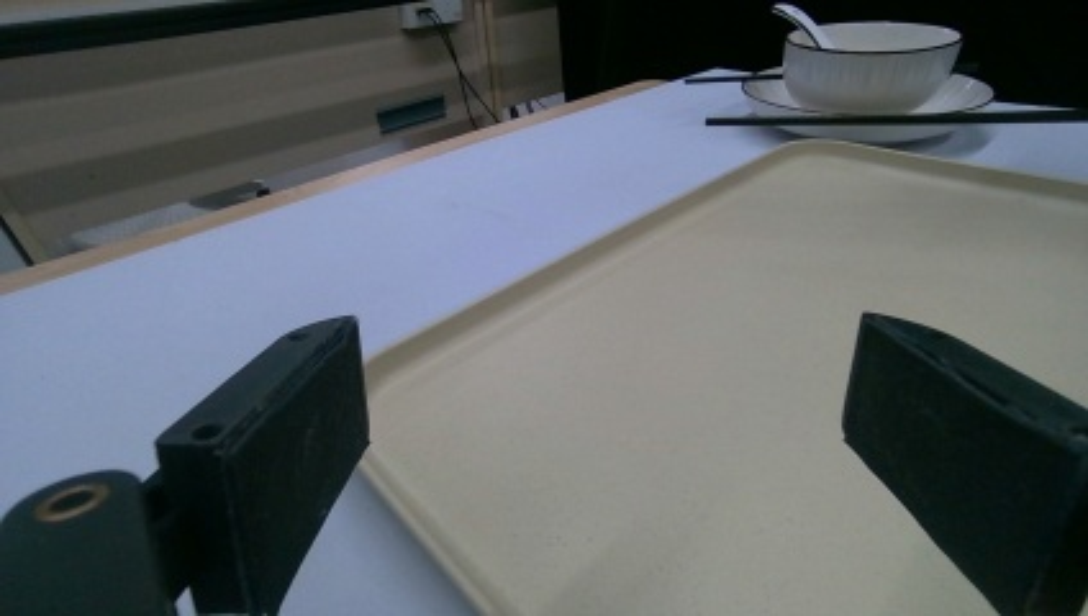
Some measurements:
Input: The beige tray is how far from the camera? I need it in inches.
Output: Approximately 7.8 inches
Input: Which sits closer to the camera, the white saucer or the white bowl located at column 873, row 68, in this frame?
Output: The white bowl
